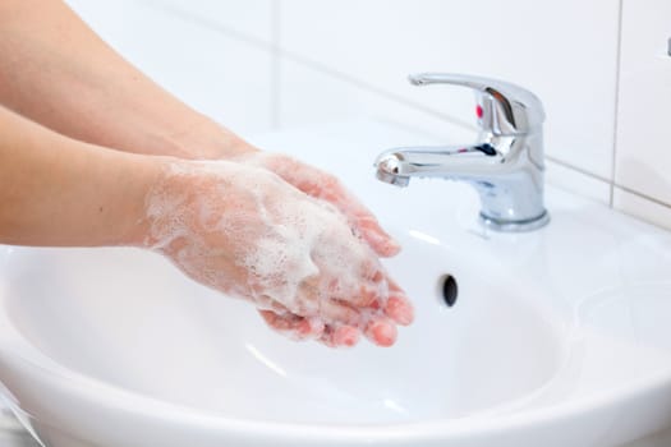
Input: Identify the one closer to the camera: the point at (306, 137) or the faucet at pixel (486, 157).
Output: faucet at pixel (486, 157)
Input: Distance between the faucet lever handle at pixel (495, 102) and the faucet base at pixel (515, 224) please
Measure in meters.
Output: 0.1
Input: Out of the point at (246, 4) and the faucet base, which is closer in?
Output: faucet base
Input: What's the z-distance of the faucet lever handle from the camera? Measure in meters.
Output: 1.3
